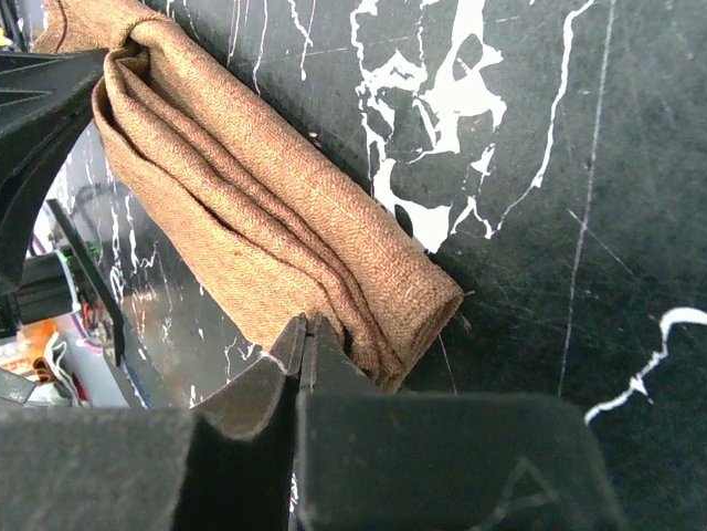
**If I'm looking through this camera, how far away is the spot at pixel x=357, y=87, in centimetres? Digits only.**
13.0

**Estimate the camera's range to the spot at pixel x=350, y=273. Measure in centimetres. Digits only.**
14.1

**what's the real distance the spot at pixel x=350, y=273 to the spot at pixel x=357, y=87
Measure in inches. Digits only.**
2.0

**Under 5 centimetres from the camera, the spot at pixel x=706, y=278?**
No.

